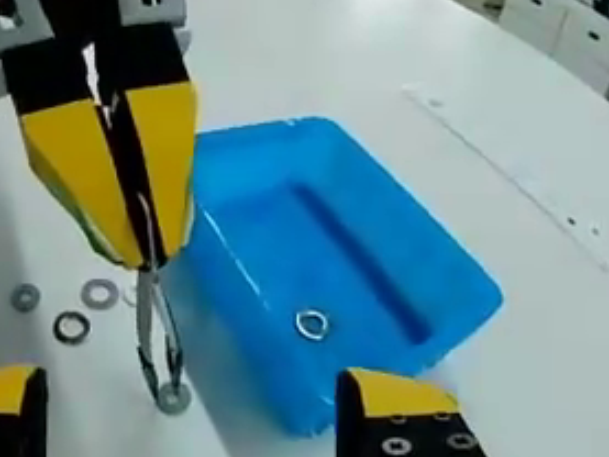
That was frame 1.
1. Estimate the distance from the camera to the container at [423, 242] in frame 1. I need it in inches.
10.2
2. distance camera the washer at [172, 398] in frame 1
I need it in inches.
7.6
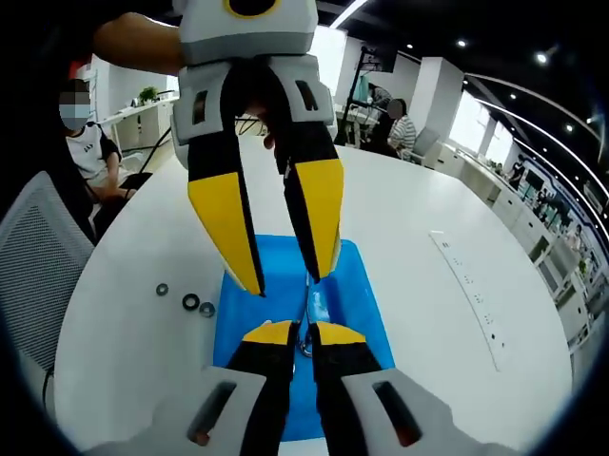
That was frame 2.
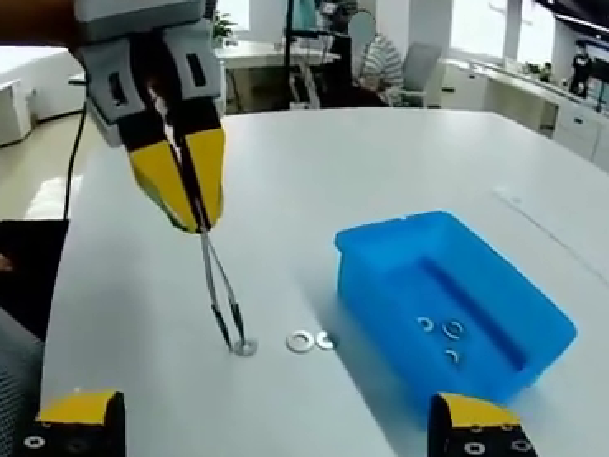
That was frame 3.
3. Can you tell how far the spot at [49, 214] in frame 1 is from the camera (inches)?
9.6
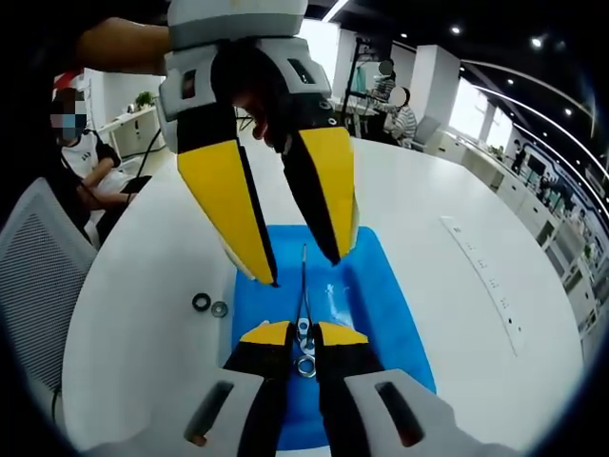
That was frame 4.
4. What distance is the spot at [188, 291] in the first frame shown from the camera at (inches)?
9.4
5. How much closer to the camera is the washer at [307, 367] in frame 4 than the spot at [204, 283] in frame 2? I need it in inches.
2.3
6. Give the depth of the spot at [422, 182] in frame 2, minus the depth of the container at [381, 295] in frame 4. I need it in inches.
15.9
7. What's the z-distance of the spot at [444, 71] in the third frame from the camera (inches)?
141.1
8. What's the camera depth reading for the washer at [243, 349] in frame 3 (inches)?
9.1
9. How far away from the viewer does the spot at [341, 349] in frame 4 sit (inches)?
3.0
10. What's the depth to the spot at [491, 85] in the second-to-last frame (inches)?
103.4
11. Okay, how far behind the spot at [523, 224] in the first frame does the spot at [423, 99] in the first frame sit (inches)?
4.8
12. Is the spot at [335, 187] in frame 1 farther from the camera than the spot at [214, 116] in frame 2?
yep
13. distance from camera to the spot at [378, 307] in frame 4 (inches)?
6.2
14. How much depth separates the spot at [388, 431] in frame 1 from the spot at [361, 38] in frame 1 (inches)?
20.2
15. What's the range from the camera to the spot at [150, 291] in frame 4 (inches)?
6.2
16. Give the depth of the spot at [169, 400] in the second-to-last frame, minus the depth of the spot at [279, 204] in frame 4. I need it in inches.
-4.1
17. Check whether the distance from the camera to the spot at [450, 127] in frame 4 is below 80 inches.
nope
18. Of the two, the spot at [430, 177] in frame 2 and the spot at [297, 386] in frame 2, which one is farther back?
spot at [430, 177] in frame 2
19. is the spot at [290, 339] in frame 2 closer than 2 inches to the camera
nope
